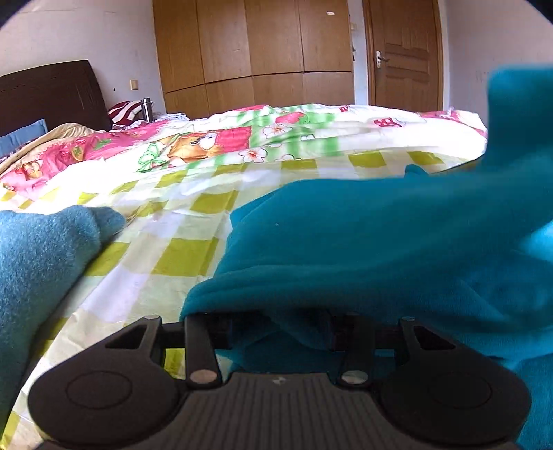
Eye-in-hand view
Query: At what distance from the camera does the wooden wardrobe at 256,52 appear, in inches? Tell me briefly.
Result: In this image, the depth of the wooden wardrobe at 256,52 is roughly 67.8 inches.
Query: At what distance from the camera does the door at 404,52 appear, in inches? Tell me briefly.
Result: In this image, the depth of the door at 404,52 is roughly 77.3 inches.
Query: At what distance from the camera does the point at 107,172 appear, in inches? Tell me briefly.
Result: In this image, the depth of the point at 107,172 is roughly 19.2 inches.
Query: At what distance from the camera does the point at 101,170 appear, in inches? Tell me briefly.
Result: In this image, the depth of the point at 101,170 is roughly 19.0 inches.
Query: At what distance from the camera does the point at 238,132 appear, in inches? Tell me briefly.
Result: In this image, the depth of the point at 238,132 is roughly 20.9 inches.
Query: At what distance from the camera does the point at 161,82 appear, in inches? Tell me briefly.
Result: In this image, the depth of the point at 161,82 is roughly 74.0 inches.
